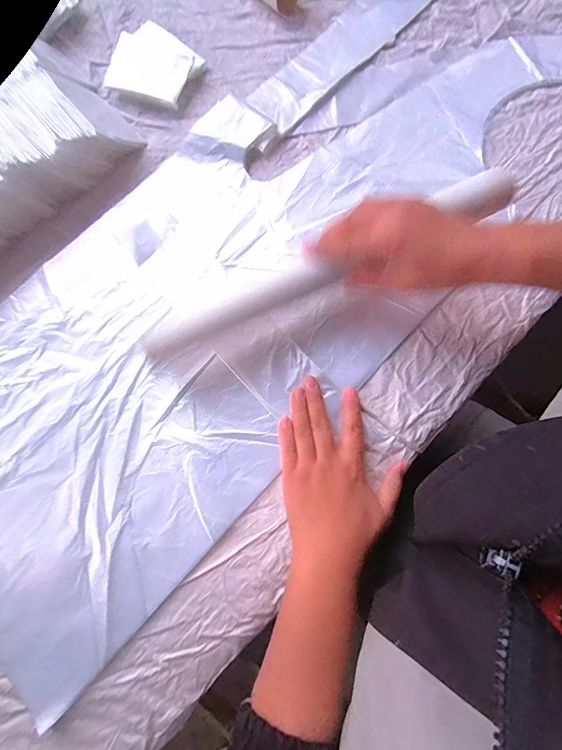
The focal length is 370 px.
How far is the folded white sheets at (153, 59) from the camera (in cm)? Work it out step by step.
Opposite edges: (119, 37), (203, 71)
Real size ≈ 10.2 cm
Size in pixels = sqrt((203 - 119)^2 + (71 - 37)^2) = 91 px
Depth = focal length * real size / size in pixels = 370 * 10.2 / 91 = 41.5 cm
